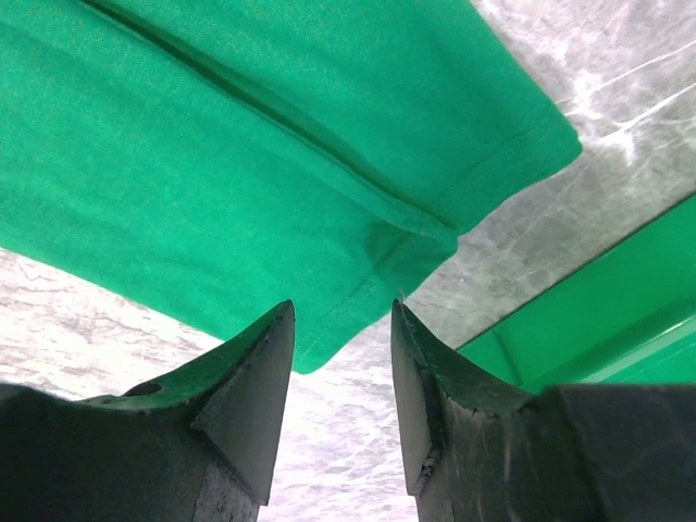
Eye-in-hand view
Query: How far are you from the green cloth @ (219, 160)? Measure from the fingertips. Round it.
Result: Approx. 8 centimetres.
